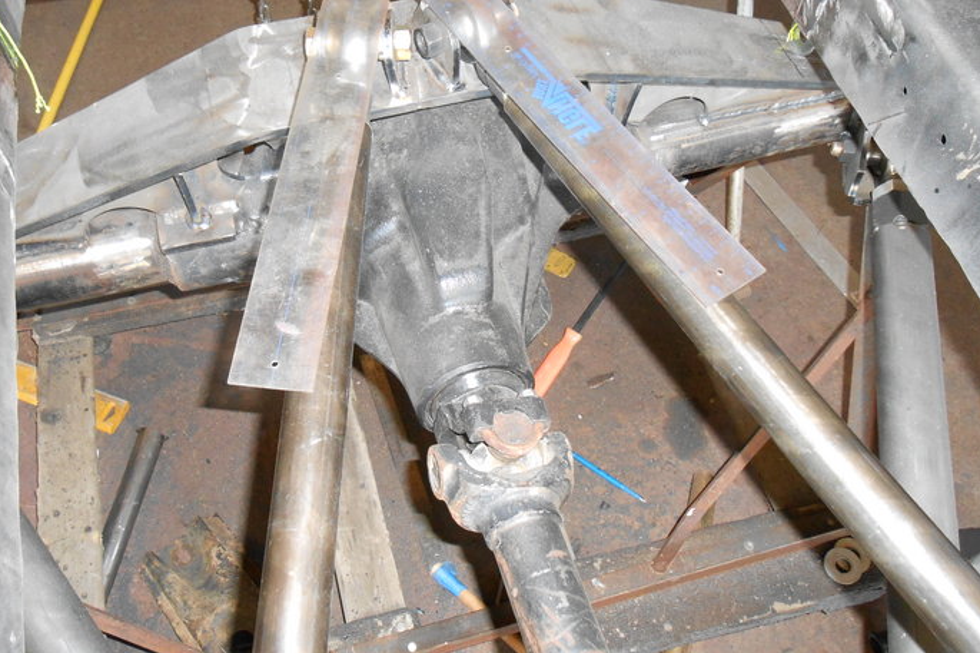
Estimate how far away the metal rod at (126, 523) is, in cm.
122.4
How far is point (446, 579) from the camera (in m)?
1.16
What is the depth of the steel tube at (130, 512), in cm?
122.4
